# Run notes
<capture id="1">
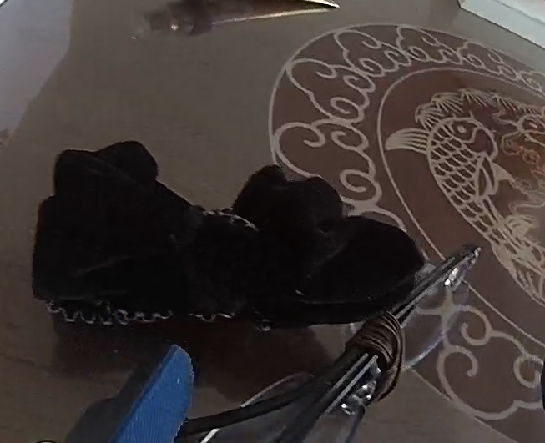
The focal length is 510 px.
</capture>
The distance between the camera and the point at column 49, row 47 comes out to twenty-two centimetres.
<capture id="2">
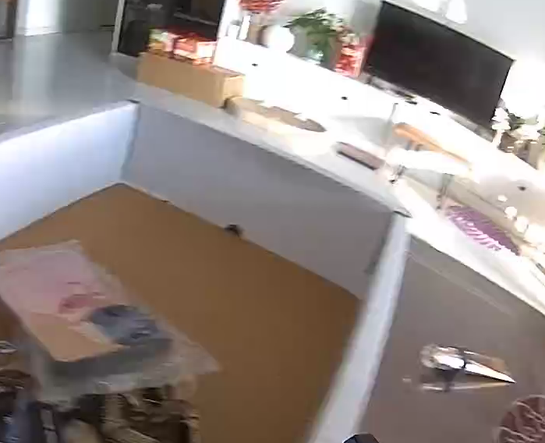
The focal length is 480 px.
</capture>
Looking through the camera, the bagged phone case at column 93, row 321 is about twenty-five centimetres away.
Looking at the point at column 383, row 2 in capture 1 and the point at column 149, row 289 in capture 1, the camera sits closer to the point at column 149, row 289 in capture 1.
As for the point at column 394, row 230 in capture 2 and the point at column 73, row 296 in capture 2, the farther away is the point at column 394, row 230 in capture 2.
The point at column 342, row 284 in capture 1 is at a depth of fourteen centimetres.
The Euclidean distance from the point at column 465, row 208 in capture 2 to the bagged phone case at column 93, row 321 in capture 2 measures two hundred seventy-nine centimetres.
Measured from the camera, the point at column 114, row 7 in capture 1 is twenty-five centimetres away.
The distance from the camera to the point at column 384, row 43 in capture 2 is two hundred eighty-two centimetres.
